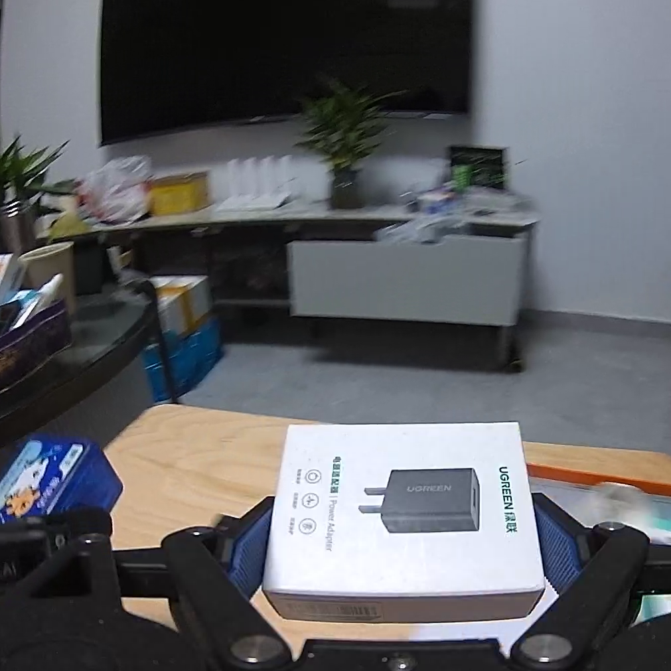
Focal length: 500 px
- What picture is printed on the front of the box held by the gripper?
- It shows a dark grey power adapter with two prongs.
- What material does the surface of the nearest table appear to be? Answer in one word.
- Wood
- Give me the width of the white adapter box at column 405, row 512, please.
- 6.8cm.
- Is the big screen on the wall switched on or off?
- Switched off
